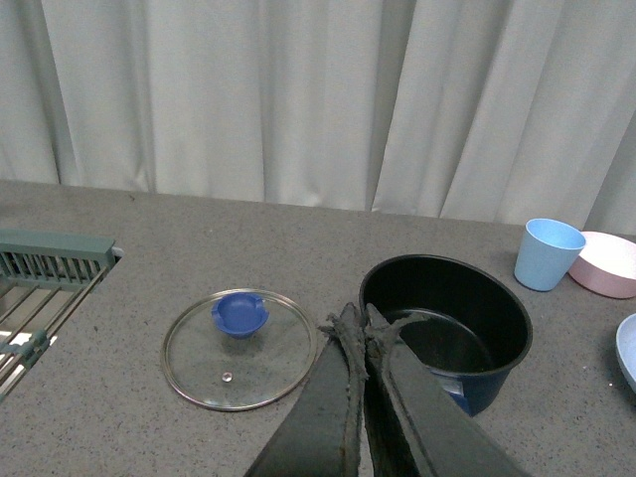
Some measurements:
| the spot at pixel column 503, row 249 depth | 25.5 inches |
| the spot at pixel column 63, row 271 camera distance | 24.3 inches |
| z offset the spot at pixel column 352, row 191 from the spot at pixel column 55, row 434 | 13.9 inches |
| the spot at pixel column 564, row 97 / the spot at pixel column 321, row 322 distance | 19.7 inches |
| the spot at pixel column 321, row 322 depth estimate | 19.2 inches |
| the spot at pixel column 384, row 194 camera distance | 27.4 inches |
